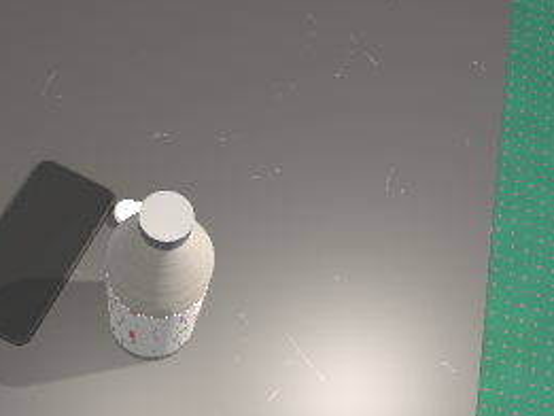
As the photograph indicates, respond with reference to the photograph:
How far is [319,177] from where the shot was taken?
66.2 centimetres

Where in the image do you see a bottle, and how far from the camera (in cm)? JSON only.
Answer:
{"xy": [158, 276], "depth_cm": 41.4}

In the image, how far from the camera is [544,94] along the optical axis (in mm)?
1685

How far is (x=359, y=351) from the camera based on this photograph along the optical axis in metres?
0.60

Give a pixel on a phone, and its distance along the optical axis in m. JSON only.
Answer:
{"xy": [30, 253], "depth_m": 0.570}

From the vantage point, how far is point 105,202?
0.60m
